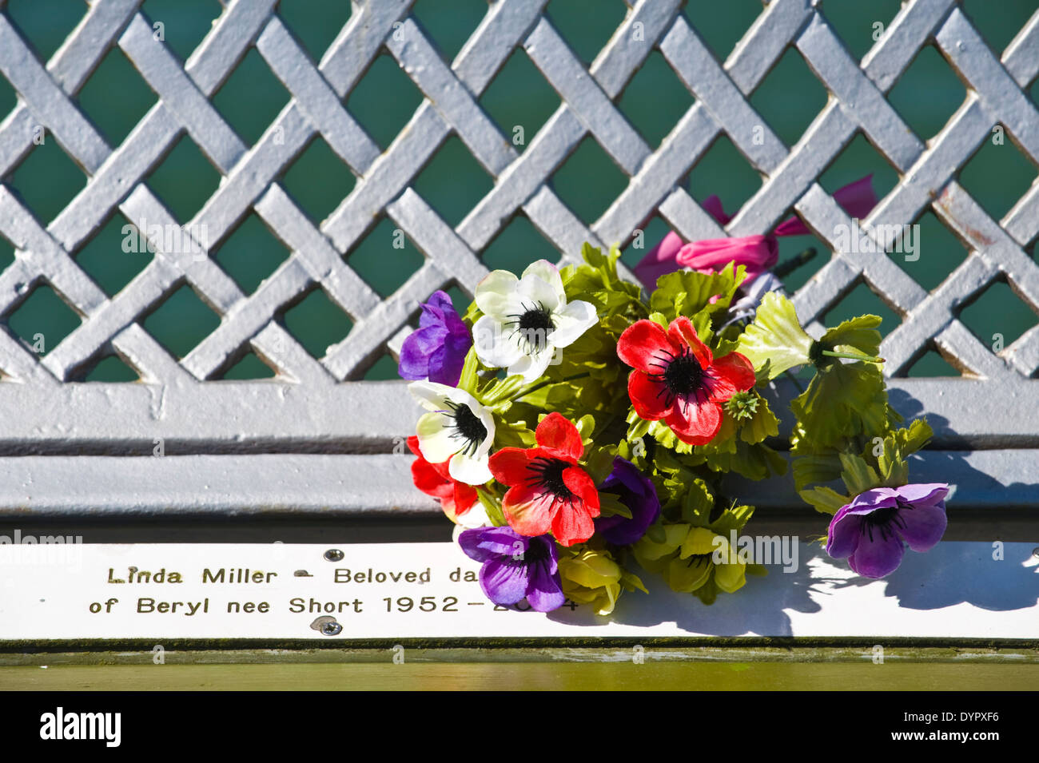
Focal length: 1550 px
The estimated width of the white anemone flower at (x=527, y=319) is 4.4 centimeters.
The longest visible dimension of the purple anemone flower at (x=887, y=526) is 5.5 centimeters.
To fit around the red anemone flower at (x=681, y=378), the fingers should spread 5.0 centimeters.
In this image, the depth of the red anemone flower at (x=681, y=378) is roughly 61.7 centimeters.
